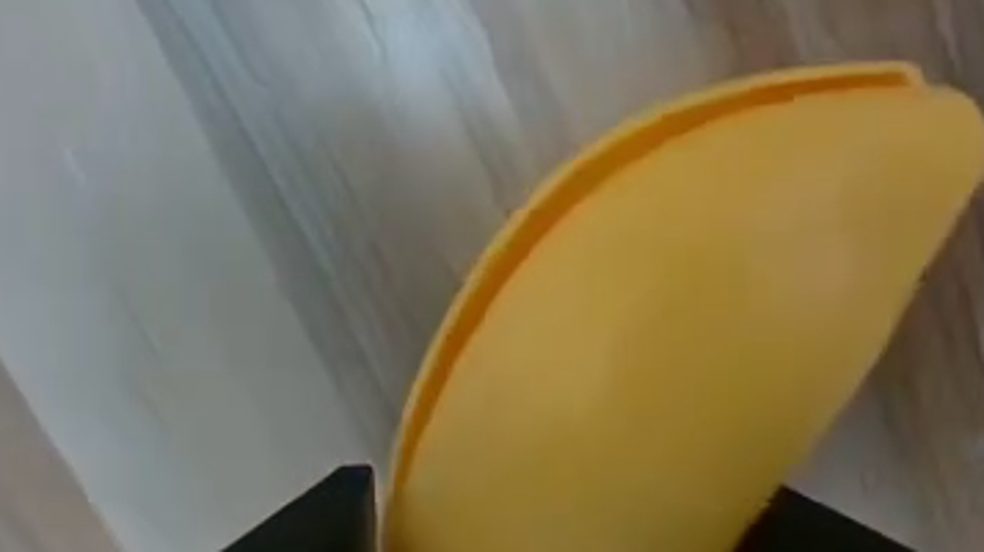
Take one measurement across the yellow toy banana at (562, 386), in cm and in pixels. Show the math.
Real size ≈ 3.5 cm
Opposite edges: (439, 331), (778, 485)
Size in the image = √((778 - 439)² + (485 - 331)²) = 372 px
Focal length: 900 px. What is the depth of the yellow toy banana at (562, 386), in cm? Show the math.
Distance from the camera = focal length · real size / size in the image = 900 · 3.5 / 372 = 8.5 cm
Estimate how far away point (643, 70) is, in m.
0.09
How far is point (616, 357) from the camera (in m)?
0.08
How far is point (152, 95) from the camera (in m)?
0.10
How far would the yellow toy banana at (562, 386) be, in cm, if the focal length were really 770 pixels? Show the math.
Distance from the camera = focal length · real size / size in the image = 770 · 3.5 / 372 = 7.2 cm
